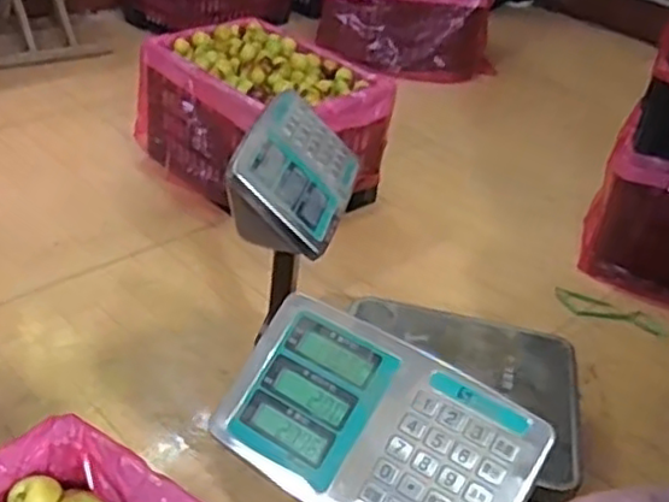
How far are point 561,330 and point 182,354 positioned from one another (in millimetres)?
656

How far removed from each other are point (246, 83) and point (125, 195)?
33.1cm

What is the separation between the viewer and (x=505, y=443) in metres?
0.563

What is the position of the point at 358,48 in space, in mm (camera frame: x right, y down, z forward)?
(69, -591, 2300)

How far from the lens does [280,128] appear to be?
3.120 feet

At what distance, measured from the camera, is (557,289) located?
1453 millimetres

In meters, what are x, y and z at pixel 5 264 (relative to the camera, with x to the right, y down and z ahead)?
(-0.593, 0.023, 1.359)

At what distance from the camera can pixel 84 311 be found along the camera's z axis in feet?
4.102

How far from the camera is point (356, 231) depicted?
5.118 feet

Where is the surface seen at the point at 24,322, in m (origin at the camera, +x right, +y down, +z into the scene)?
(-0.502, 0.115, 1.222)

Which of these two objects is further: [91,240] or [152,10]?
[152,10]

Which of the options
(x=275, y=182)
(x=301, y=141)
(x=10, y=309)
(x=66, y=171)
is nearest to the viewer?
(x=275, y=182)

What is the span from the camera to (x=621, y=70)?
2.429m

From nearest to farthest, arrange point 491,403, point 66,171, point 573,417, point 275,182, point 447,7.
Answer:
point 491,403, point 275,182, point 573,417, point 66,171, point 447,7

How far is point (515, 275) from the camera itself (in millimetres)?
1489

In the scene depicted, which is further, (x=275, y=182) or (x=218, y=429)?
(x=275, y=182)

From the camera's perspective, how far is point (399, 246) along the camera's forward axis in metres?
1.540

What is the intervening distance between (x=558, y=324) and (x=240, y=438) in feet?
2.910

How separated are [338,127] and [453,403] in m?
0.921

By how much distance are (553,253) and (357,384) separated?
102.3 centimetres

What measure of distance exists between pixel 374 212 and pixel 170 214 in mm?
423

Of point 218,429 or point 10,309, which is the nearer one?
point 218,429

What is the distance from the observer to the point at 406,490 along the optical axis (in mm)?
569
